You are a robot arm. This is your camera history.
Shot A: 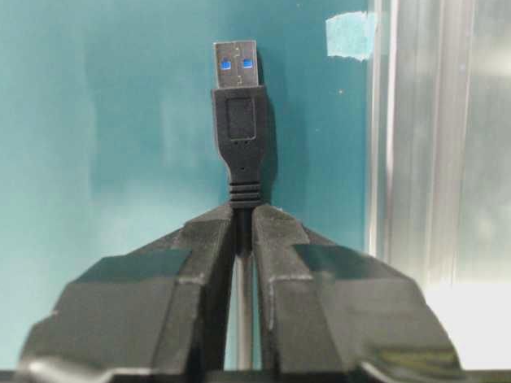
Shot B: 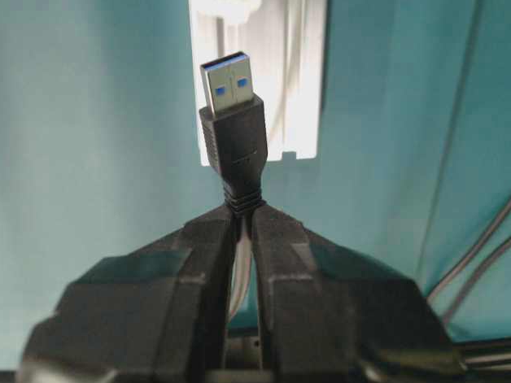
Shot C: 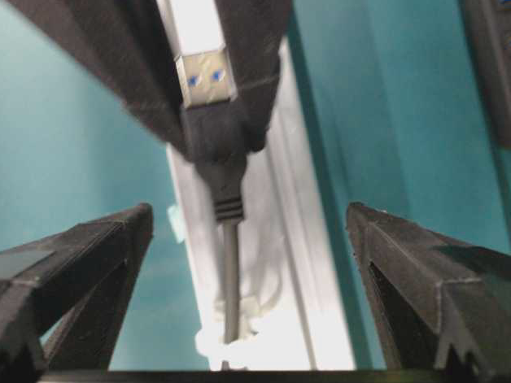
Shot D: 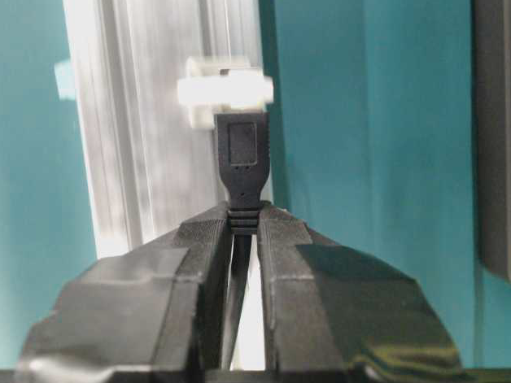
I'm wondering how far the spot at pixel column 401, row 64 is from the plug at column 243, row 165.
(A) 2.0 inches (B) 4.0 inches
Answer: B
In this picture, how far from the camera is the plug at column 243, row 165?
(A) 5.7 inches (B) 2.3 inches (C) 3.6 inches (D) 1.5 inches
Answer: A
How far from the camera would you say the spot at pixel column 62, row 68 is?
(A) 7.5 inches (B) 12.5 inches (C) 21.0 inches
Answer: A
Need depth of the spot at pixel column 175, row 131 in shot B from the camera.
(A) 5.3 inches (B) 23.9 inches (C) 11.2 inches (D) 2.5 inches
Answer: C
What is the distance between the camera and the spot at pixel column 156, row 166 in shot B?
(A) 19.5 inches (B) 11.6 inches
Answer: B
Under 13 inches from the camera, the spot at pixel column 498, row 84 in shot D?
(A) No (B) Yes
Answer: B
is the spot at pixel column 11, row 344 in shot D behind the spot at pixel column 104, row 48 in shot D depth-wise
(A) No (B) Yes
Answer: B
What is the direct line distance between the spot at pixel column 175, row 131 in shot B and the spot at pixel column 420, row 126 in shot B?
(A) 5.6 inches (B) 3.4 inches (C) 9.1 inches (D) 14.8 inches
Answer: A
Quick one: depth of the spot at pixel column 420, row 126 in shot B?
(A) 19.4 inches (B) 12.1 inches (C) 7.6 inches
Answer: B
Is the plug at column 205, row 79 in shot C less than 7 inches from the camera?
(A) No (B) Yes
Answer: B
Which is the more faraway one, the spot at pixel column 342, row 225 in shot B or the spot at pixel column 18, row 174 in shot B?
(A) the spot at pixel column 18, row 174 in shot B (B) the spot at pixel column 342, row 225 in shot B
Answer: B
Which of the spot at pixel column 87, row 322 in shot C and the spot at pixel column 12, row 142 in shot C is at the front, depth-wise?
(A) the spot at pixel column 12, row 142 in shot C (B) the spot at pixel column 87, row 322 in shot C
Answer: B
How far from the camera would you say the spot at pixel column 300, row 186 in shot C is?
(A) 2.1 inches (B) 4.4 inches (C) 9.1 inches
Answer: C
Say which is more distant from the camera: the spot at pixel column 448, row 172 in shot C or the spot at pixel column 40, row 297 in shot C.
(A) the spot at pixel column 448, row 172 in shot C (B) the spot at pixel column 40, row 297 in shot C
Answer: A
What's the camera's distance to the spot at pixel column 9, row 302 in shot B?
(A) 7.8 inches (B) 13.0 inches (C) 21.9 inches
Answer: B
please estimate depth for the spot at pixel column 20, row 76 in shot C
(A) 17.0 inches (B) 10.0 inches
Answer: B
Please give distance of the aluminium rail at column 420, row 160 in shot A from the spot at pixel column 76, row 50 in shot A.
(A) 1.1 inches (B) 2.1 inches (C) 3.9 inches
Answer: C
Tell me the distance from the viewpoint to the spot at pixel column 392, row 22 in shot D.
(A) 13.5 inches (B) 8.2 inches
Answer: B
